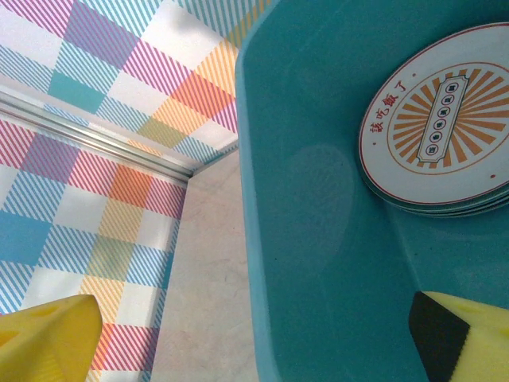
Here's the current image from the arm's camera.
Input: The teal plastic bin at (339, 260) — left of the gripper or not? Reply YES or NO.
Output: NO
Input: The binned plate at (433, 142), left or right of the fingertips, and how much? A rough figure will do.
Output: 17 centimetres right
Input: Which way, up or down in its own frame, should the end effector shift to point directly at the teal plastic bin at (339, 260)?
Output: down
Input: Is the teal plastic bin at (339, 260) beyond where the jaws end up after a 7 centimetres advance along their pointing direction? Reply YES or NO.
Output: YES
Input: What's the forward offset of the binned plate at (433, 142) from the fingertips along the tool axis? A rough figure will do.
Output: around 21 centimetres
